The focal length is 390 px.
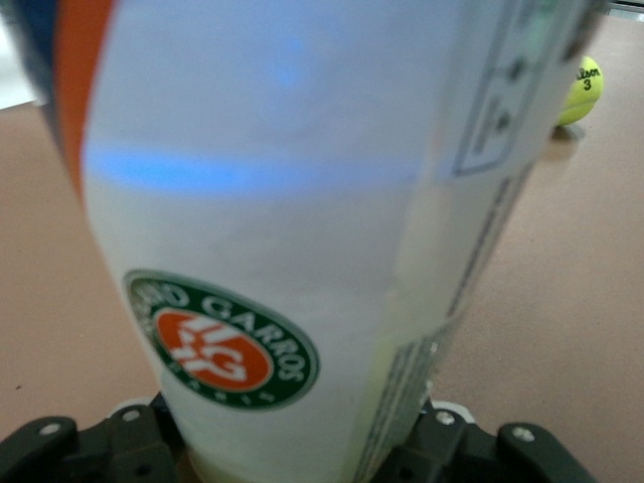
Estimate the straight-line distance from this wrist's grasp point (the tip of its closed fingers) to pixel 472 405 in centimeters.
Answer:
7.6

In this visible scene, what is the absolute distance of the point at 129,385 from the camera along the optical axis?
0.555 ft

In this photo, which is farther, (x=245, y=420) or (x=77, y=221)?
(x=77, y=221)

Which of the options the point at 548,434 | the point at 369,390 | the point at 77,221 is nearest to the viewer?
the point at 369,390

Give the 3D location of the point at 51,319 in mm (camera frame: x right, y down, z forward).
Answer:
(-136, 37, 193)

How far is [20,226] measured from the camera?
0.798 feet

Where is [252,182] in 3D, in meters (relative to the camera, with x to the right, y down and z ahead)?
(-0.010, -0.009, 0.053)

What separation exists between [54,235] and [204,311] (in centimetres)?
22.6

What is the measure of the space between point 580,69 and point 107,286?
1.379 ft

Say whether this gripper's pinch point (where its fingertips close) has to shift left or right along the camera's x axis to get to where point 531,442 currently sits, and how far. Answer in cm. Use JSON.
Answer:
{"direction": "right", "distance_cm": 6.3}

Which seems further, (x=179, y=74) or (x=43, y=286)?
(x=43, y=286)

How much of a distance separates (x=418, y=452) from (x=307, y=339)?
4.8 centimetres

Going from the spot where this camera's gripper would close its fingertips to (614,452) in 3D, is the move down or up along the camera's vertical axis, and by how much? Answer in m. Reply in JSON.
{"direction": "down", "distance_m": 0.022}

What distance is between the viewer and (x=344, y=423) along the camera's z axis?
0.083 meters

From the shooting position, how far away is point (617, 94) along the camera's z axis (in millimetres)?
480

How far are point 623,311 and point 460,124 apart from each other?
22.8 centimetres

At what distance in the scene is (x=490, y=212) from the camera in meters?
0.063

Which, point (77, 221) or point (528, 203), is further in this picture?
point (528, 203)

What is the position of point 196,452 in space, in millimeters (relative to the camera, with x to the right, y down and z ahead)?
(-36, 57, 107)

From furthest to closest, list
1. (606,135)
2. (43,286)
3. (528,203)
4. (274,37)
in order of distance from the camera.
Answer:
(606,135) → (528,203) → (43,286) → (274,37)

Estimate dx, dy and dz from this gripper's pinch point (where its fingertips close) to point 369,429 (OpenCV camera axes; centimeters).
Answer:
(2.0, -2.1, -7.7)

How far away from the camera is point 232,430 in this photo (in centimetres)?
8.8

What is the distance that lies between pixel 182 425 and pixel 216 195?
7.5cm

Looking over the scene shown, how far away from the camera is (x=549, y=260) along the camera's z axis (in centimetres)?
24.4

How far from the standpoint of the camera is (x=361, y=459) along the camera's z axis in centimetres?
9.4

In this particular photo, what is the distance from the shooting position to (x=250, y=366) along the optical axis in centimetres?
7.3

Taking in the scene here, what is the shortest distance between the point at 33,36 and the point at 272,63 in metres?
0.031
